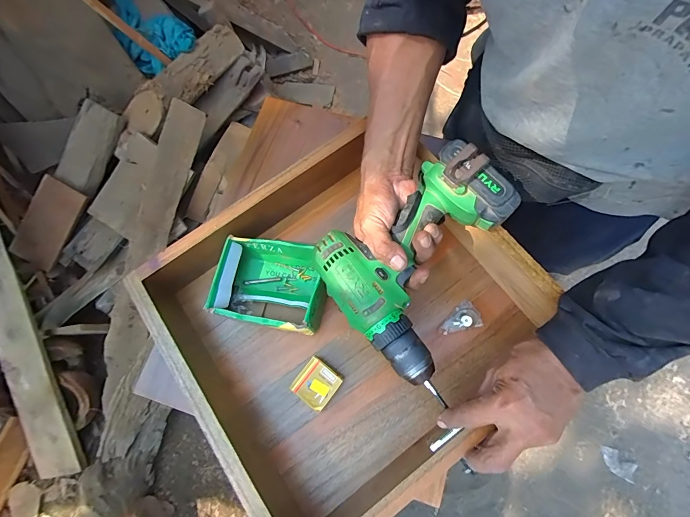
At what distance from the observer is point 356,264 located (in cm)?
36.9

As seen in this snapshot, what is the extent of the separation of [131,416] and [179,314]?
86.1 cm

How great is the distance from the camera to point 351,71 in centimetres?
148.3

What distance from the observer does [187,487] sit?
1144mm

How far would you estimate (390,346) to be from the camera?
35.1 centimetres

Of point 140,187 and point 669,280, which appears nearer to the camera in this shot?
point 669,280

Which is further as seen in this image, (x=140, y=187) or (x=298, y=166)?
(x=140, y=187)

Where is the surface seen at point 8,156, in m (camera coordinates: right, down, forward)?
(-1.154, -0.349, 1.219)

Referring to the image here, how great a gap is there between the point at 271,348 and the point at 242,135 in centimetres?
97.0

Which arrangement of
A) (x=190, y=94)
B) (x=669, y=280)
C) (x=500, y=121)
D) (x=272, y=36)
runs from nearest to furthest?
1. (x=669, y=280)
2. (x=500, y=121)
3. (x=190, y=94)
4. (x=272, y=36)

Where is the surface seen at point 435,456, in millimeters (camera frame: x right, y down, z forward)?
(85, 186, 335)

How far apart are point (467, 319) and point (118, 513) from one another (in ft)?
4.022

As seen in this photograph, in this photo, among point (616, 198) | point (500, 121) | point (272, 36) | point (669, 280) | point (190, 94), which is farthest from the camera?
point (272, 36)

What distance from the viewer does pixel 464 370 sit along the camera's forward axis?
1.435ft

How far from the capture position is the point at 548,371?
29.9cm

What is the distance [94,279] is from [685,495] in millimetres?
1901

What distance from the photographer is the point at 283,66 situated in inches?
58.19

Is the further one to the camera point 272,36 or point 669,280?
point 272,36

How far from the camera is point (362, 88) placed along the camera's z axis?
145.3cm

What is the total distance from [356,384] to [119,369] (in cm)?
97.3

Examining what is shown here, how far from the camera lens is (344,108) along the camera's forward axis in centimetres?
145.1

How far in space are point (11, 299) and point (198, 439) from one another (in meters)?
0.734

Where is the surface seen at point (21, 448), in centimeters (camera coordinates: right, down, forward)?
(-109.8, 64.5, 120.6)
